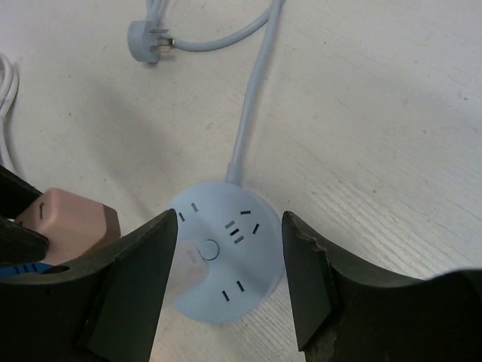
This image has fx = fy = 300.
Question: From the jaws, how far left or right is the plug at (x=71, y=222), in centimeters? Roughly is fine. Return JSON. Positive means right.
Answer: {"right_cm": -8}

